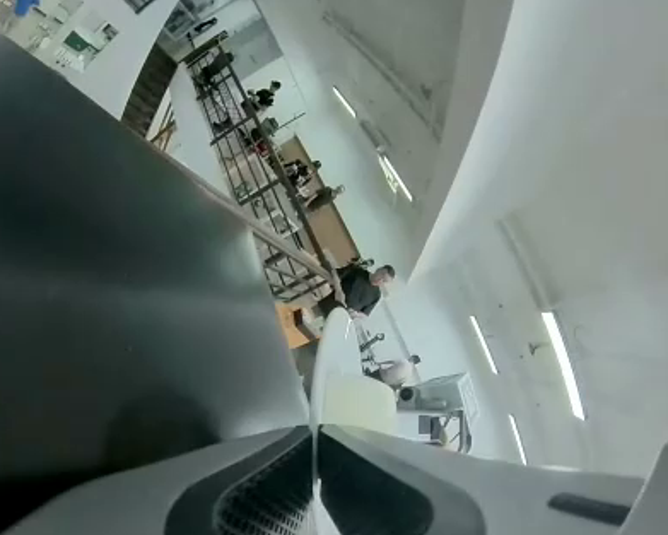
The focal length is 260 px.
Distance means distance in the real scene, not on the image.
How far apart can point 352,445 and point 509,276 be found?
4331 mm

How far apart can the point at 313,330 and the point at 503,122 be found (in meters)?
1.643

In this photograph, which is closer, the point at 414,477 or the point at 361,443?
the point at 414,477

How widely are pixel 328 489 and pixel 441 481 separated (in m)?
0.054

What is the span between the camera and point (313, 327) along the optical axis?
1772 mm

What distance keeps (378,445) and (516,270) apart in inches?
162.97

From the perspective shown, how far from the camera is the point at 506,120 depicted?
1090 mm

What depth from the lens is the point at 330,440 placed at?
3.39 inches

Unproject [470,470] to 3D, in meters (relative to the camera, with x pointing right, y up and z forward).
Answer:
(0.042, -0.058, 0.058)

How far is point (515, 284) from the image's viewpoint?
3481mm

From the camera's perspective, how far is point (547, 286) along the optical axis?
2882 mm

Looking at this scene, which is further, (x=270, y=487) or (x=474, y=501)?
(x=270, y=487)

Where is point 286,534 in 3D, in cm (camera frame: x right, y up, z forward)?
(-1.7, -10.6, 7.1)

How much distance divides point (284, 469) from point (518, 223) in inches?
153.47

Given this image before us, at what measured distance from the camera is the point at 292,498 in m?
0.080

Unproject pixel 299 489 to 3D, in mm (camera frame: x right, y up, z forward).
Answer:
(-13, -91, 84)

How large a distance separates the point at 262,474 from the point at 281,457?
0.011 m

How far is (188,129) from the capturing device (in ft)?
12.115

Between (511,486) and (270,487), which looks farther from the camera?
(270,487)

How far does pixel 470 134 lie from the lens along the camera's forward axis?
1.112m

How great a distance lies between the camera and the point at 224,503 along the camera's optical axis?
50mm
